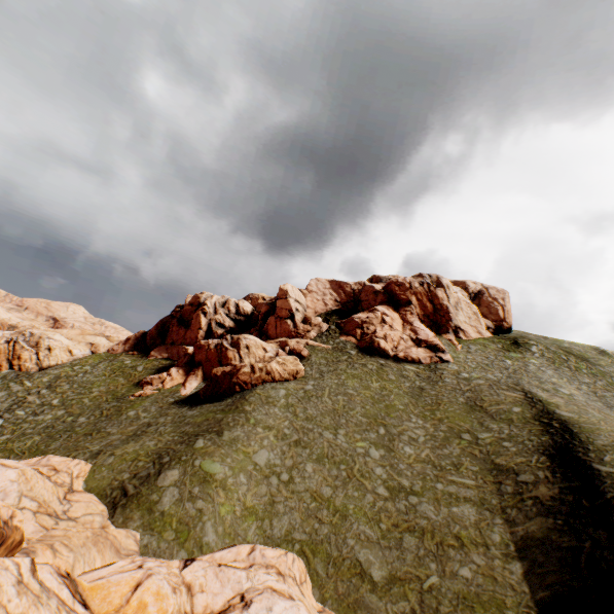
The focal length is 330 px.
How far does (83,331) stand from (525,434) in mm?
66065

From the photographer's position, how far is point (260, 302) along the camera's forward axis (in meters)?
63.0

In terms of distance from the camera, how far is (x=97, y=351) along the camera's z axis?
53.6 metres

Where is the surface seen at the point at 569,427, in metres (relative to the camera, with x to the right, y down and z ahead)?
(20.78, 9.61, 26.01)

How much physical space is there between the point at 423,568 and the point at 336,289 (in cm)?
4577

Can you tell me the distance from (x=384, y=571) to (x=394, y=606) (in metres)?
1.73

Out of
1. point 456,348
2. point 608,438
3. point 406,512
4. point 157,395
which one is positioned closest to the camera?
point 406,512

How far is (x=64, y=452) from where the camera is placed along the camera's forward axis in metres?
26.0

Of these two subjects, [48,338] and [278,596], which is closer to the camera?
[278,596]

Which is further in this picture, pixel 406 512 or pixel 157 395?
pixel 157 395

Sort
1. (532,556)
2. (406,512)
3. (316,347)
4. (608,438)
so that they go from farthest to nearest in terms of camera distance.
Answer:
(316,347) > (608,438) > (406,512) > (532,556)

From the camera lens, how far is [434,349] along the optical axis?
1774 inches

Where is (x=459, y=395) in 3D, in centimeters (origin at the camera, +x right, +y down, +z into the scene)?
(1639, 963, 3537)

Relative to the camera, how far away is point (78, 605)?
8.86 metres

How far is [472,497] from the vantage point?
70.1 feet

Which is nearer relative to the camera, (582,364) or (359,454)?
(359,454)

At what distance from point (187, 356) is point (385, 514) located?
33.3m

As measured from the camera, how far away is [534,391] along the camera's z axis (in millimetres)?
35615

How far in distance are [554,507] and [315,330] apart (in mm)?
34376

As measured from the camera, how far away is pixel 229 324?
186 ft

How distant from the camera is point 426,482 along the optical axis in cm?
2299

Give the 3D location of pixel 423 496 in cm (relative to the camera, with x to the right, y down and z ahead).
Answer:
(774, 1267, 2178)

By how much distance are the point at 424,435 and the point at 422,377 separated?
39.0ft
